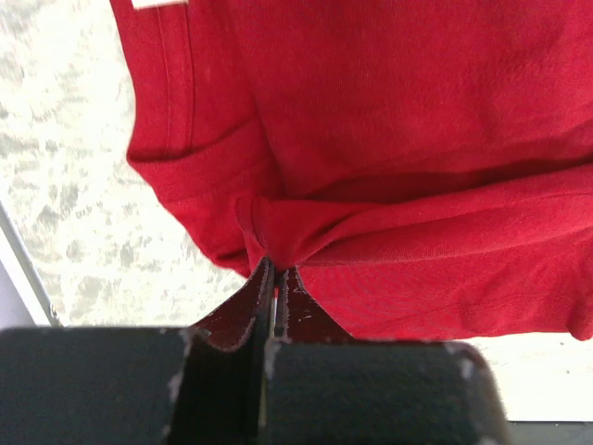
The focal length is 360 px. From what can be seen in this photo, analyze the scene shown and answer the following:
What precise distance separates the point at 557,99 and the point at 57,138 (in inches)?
8.36

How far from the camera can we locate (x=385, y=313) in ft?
0.736

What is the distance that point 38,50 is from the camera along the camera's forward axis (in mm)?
141

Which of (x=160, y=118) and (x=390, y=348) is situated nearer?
(x=390, y=348)

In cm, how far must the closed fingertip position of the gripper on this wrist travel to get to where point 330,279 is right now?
7.0

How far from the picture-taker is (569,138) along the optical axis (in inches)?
6.05

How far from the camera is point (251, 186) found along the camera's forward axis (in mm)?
173

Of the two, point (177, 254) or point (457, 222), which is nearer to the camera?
point (457, 222)

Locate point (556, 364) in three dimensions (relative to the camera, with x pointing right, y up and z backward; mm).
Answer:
(206, -110, -283)

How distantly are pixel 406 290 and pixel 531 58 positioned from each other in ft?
0.429

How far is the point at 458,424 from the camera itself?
2.9 cm

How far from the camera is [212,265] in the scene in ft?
0.691

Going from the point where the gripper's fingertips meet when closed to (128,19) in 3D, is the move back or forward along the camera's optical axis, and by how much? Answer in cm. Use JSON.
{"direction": "back", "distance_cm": 1.9}

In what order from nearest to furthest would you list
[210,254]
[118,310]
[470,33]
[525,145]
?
[470,33] < [525,145] < [210,254] < [118,310]

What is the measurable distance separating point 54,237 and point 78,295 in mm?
45

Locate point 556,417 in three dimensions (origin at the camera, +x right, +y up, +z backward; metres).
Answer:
(0.244, -0.180, -0.335)

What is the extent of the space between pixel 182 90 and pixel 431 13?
9.9cm

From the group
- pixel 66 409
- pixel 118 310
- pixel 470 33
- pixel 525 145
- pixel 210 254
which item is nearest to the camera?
pixel 66 409

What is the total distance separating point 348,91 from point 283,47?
0.031 metres

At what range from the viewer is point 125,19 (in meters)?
0.130

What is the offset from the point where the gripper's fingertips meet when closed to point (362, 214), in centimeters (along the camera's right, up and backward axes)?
(3.7, 2.2, -1.8)

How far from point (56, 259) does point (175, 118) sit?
11.9 centimetres

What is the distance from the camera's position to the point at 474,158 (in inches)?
6.42

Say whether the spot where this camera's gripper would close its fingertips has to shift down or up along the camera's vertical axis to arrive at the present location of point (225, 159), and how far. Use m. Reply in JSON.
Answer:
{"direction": "up", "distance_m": 0.047}

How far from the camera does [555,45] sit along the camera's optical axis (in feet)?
0.437

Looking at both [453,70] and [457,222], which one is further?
[457,222]

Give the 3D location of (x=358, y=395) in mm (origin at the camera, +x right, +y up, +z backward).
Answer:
(5, -14, -30)
